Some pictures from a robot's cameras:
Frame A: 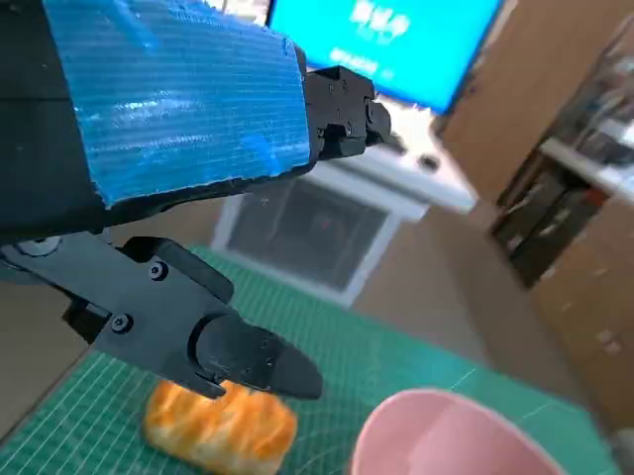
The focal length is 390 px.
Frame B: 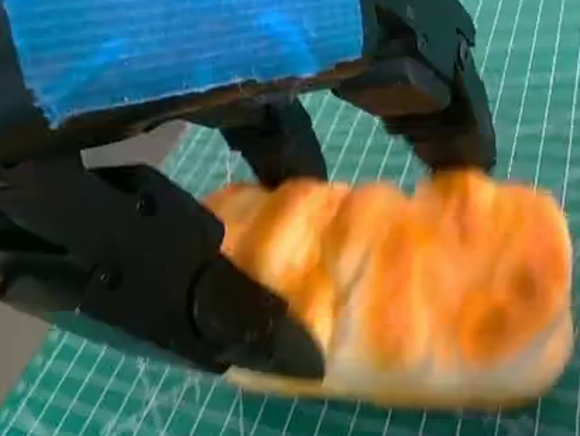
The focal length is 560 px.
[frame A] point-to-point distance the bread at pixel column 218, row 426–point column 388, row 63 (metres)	0.86
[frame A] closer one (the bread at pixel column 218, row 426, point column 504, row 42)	bread at pixel column 218, row 426
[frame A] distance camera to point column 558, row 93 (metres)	2.38
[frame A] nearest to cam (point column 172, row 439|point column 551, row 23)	point column 172, row 439
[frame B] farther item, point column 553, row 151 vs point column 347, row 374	point column 553, row 151
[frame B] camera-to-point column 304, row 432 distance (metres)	0.16
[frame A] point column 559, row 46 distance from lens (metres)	2.30
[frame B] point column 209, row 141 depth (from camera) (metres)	0.26
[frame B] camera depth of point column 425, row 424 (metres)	0.15
